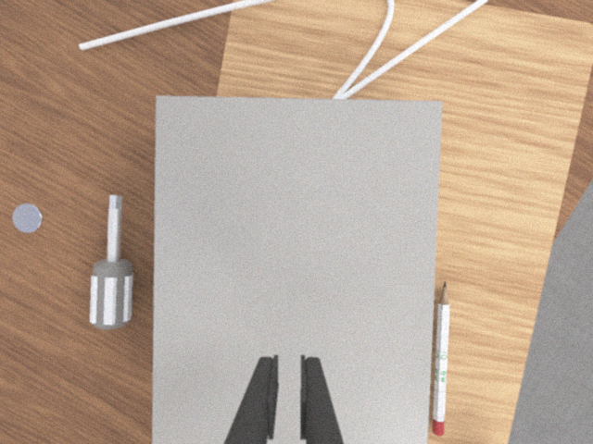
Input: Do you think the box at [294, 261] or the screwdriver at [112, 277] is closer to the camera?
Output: box
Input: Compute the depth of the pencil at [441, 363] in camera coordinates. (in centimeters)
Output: 26.9
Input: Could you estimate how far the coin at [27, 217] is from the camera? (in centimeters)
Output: 28.1
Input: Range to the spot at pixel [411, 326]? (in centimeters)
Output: 20.6
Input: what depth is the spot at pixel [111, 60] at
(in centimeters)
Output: 27.6
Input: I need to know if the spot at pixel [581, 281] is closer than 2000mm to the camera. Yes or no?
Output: Yes.
